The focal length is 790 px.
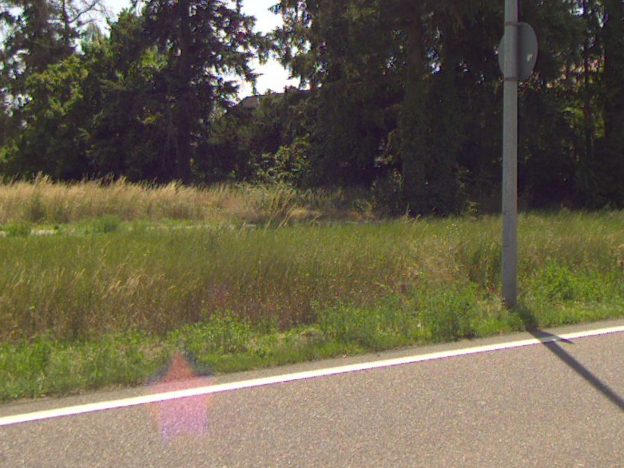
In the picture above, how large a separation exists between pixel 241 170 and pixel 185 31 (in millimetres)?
7476

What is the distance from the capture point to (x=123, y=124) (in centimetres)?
3717

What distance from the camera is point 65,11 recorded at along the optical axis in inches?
2085

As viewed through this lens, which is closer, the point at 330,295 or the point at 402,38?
the point at 330,295

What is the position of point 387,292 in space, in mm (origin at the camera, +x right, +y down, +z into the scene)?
(734, 551, 8061)

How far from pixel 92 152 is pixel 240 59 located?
1062 centimetres

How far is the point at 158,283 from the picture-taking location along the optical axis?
7312 millimetres

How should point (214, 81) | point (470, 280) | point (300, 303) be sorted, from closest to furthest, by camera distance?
1. point (300, 303)
2. point (470, 280)
3. point (214, 81)

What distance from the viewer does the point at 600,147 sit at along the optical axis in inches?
1243

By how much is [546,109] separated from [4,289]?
23999 millimetres

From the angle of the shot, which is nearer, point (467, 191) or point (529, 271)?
point (529, 271)

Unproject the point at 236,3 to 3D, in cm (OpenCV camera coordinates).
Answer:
(-420, -1235, 4286)

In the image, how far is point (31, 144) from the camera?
129 ft

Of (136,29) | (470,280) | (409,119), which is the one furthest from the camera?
(136,29)

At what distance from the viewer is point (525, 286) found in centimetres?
920

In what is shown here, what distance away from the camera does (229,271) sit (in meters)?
7.57

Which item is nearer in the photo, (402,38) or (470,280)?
(470,280)

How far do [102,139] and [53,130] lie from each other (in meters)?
6.19

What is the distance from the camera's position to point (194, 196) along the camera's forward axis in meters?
24.5

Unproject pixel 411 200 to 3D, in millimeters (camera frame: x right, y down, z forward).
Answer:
(3117, -1059, 25684)

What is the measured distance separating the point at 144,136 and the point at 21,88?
482 inches

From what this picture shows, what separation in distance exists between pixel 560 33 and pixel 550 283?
16.9m

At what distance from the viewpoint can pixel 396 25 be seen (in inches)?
1019
